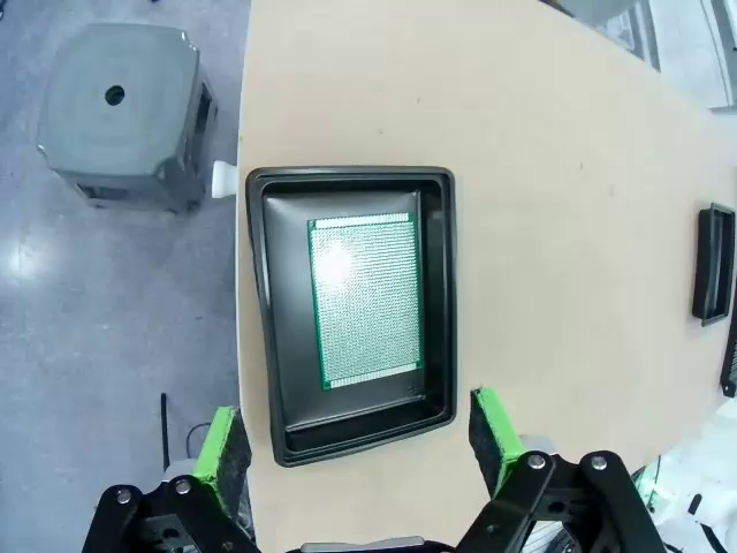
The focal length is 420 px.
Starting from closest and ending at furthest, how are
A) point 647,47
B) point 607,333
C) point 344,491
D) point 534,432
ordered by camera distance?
point 344,491
point 534,432
point 607,333
point 647,47

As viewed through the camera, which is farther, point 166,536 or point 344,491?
point 344,491

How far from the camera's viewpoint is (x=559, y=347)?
15.12 inches

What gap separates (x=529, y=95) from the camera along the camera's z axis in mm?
333

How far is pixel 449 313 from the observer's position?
0.954 feet

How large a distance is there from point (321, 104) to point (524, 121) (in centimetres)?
18.5

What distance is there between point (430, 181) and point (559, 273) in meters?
0.182

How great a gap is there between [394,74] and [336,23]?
58 millimetres

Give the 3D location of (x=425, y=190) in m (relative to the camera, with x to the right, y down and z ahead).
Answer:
(0.042, -0.065, 0.290)

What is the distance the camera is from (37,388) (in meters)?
0.944

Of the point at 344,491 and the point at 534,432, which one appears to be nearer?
the point at 344,491

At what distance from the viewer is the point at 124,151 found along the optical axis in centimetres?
66.5

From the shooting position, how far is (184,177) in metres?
0.867

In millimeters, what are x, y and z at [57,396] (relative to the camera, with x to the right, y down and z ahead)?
(-931, 347, 972)

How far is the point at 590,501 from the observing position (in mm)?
89

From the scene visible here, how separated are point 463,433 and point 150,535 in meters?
0.310

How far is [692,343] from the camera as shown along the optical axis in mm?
529

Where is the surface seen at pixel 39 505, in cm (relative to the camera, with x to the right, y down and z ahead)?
(-111.3, 76.1, 94.2)

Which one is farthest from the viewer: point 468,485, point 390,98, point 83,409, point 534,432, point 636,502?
point 83,409

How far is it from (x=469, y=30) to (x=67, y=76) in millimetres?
746

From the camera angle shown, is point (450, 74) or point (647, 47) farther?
point (647, 47)

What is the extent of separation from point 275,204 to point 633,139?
419mm

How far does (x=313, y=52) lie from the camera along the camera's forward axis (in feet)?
0.847
